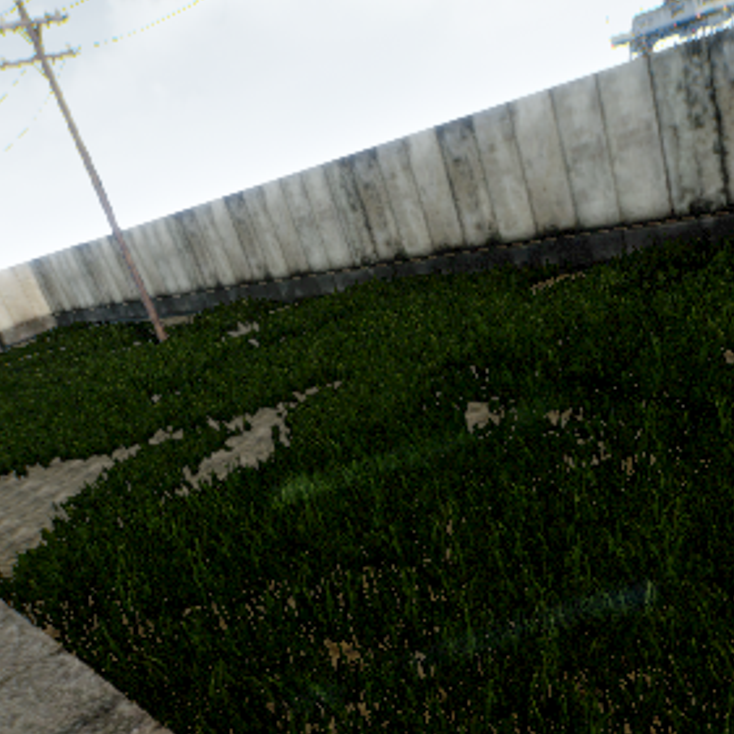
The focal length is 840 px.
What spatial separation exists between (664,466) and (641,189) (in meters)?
11.0

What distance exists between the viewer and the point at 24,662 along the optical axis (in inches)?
277

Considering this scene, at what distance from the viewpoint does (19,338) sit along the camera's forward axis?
160ft

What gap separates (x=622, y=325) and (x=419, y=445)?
186 inches

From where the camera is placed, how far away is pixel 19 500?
50.5 feet

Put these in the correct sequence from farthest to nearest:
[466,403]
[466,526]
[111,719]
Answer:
[466,403], [466,526], [111,719]

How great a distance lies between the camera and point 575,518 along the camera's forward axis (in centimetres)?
669

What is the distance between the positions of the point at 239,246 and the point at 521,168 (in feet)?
44.6

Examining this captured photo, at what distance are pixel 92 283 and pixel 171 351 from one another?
21.5 m

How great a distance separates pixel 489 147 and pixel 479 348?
7519 mm

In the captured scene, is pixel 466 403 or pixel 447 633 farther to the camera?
pixel 466 403

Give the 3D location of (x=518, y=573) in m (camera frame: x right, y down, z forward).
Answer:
(1.22, 1.66, 6.43)

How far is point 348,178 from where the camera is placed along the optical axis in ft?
81.3

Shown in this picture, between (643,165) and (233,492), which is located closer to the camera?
(233,492)

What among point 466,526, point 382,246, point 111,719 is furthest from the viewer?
point 382,246

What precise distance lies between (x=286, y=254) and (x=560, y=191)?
1177 cm

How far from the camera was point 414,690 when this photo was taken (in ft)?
17.6

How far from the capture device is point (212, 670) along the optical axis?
22.2 feet

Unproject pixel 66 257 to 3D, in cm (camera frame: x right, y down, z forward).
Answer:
(-1448, -485, 4428)

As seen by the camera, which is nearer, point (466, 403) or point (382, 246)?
point (466, 403)

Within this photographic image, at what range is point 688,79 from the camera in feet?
52.7

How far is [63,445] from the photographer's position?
1736 centimetres

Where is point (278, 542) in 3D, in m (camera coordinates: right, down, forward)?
(-0.91, 1.86, 8.65)
